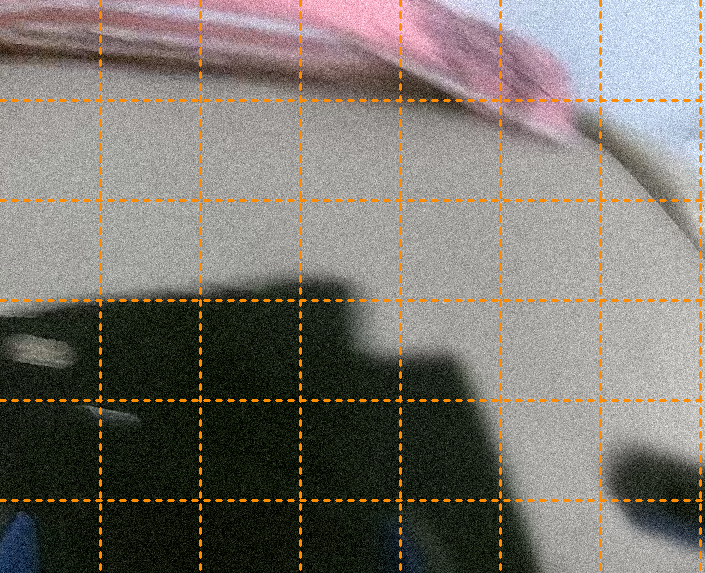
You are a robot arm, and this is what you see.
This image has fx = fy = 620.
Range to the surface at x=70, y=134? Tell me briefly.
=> Estimated at 34.8 cm.
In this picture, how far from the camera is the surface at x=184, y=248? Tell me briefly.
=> 31.4 cm, roughly.
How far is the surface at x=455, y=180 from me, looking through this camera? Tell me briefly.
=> That's 47.5 cm.
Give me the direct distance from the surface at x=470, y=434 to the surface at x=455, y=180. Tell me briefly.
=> Estimated: 23.8 cm.
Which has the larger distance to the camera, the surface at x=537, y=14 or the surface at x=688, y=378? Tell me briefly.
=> That's the surface at x=537, y=14.
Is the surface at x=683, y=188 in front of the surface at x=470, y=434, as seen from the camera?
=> No.
